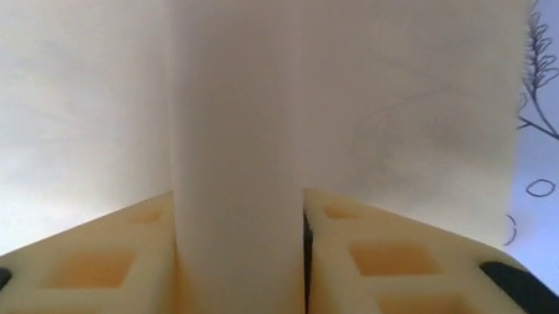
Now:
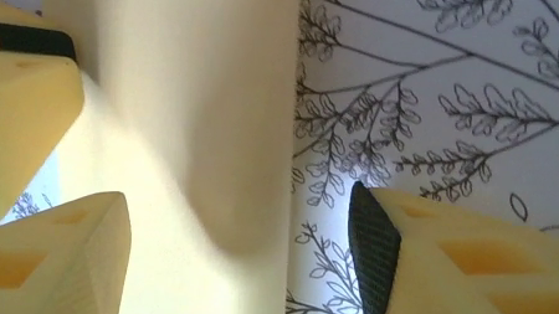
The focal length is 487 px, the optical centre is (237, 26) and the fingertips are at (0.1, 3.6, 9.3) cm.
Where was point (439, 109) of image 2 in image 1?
[420, 133]
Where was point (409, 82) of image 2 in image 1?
[397, 112]
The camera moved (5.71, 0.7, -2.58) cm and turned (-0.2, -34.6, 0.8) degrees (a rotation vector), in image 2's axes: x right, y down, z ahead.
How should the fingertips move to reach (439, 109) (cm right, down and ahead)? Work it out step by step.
Same point in image 1: (420, 133)
Lens distortion: small
Corrected for the turn = (420, 133) rotated by (0.2, 34.6, -0.8) degrees = (940, 192)
Shift in x = 940 − 439 = 501 px
Pixels from centre = 940 − 237 = 703 px
Depth = (focal length × move right − pixels from centre × move ahead) ÷ shift = (487 × 5.71 − 703 × (-2.58)) ÷ 501 = (2780.77 − (-1813.74)) ÷ 501 = 4594.51 ÷ 501 = 9.2 cm
Right of the camera = (x − centre x) × depth ÷ focal length = (439 − 237) × 9.2 ÷ 487 = 3.8 cm
Down from the camera = (y − centre y) × depth ÷ focal length = (109 − 26) × 9.2 ÷ 487 = 1.6 cm
Offset = (right, down, depth) − fingertips = (3.8, 1.6, 9.2) − (0.1, 3.6, 9.3) = (3.7, -2.0, -0.1) cm
Between the fingers? no
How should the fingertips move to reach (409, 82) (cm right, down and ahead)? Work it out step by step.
Same point in image 1: (397, 112)
Lens distortion: small
Corrected for the turn = (397, 112) rotated by (0.2, 34.6, -0.8) degrees = (880, 152)
Shift in x = 880 − 409 = 471 px
Pixels from centre = 880 − 237 = 643 px
Depth = (focal length × move right − pixels from centre × move ahead) ÷ shift = (487 × 5.71 − 643 × (-2.58)) ÷ 471 = (2780.77 − (-1658.94)) ÷ 471 = 4439.71 ÷ 471 = 9.4 cm
Right of the camera = (x − centre x) × depth ÷ focal length = (409 − 237) × 9.4 ÷ 487 = 3.3 cm
Down from the camera = (y − centre y) × depth ÷ focal length = (82 − 26) × 9.4 ÷ 487 = 1.1 cm
Offset = (right, down, depth) − fingertips = (3.3, 1.1, 9.4) − (0.1, 3.6, 9.3) = (3.2, -2.5, 0.1) cm
Between the fingers? no
